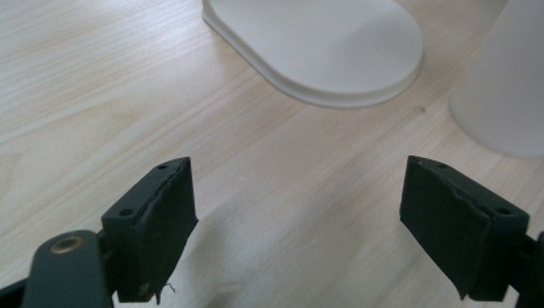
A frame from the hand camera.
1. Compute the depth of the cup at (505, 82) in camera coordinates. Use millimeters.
125 mm
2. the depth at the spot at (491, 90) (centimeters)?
13.1 cm
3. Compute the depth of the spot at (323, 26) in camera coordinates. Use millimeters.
177 mm
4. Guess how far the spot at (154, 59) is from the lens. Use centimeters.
17.0 cm
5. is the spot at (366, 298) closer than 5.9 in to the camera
yes
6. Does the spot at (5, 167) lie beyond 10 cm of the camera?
yes
